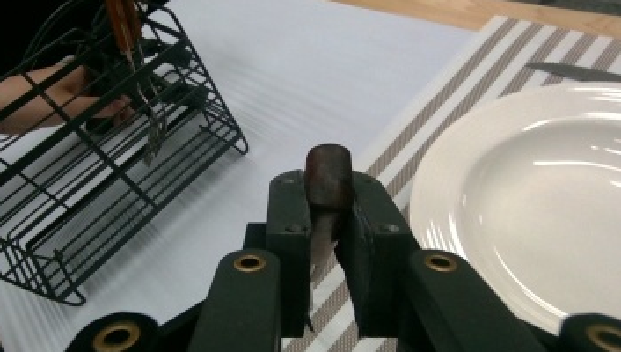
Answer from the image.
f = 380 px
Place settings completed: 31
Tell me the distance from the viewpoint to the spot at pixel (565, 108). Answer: approximately 0.274m
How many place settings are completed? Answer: 31 place settings
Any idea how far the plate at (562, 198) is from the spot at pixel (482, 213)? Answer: approximately 0.052m
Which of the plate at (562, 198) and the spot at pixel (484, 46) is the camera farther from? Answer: the spot at pixel (484, 46)
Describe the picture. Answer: A dark gripper holds a utensil by its brown handle over a table with a white plate on a striped mat, while a hand is near a black wire rack on the left.
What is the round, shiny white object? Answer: It is a plate.
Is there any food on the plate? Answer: No, it's empty.
